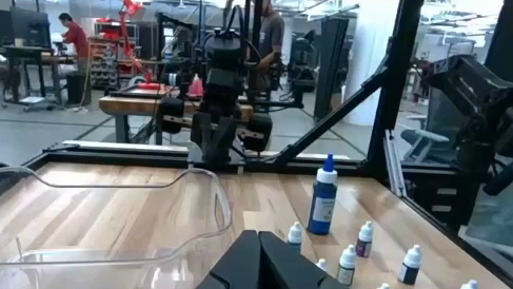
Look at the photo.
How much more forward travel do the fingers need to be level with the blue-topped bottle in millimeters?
roughly 328 millimeters
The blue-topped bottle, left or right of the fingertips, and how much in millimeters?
right: 110 millimeters
